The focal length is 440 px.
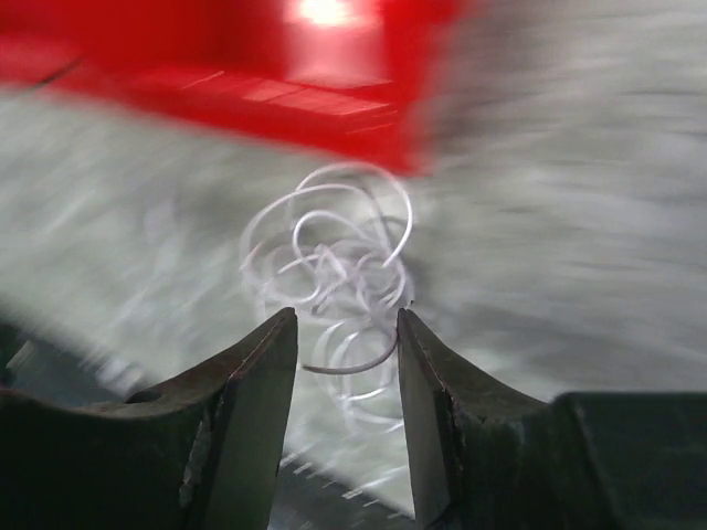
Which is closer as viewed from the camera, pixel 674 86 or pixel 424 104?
pixel 674 86

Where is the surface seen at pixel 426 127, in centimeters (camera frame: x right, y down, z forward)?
(2.4, -5.1, 16.3)

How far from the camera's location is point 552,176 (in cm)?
15.1

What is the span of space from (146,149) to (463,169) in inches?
6.40

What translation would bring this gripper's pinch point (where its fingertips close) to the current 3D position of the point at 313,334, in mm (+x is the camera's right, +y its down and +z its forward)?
(-19, 16, 64)

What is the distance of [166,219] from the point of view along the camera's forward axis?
0.23m

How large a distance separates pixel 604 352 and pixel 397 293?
3.25 inches

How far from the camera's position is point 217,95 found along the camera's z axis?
143 mm

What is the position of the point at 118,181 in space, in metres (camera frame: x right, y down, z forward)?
(-0.134, -0.045, 0.237)

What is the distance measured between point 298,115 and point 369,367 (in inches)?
4.74

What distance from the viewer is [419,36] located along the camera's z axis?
155 mm

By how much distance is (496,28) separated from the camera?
14.5 centimetres

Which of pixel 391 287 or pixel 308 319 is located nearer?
pixel 391 287

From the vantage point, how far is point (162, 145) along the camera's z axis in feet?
0.71

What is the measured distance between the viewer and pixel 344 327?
204mm

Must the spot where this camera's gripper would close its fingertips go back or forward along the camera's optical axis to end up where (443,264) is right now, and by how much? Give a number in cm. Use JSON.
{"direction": "forward", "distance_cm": 2.6}

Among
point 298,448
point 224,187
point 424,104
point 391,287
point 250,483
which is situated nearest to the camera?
point 250,483

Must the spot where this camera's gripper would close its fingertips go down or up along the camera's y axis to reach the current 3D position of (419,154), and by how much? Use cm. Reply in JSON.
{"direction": "up", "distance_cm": 6.0}

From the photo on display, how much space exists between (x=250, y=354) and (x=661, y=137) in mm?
139

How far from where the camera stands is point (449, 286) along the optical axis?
177 mm

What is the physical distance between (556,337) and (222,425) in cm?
13.7

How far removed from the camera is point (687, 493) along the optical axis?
0.095 ft

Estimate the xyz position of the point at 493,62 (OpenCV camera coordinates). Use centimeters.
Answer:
(4.5, -6.9, 14.8)

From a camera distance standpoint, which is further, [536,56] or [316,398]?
[316,398]

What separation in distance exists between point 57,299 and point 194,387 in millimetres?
277

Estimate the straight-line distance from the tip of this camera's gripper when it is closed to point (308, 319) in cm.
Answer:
6.6

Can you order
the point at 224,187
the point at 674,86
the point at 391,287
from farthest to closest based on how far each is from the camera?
the point at 224,187 → the point at 391,287 → the point at 674,86
